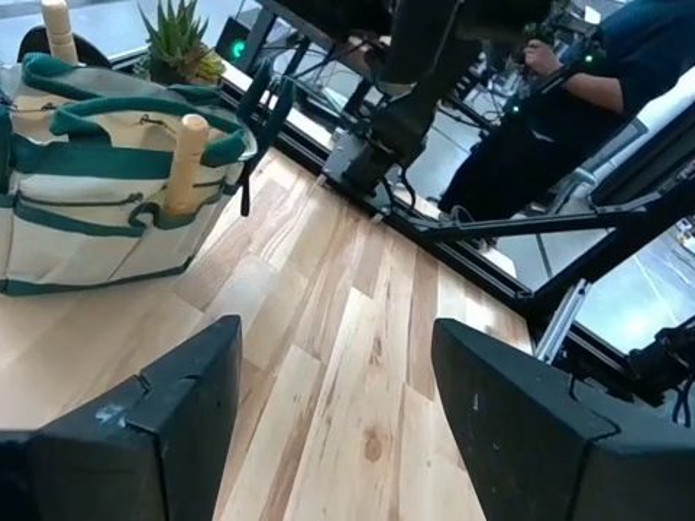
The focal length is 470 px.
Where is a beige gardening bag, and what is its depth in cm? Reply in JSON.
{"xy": [90, 188], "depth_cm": 29.5}
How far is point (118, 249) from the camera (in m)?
0.338
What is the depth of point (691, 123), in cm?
375.4
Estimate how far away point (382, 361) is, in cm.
53.1
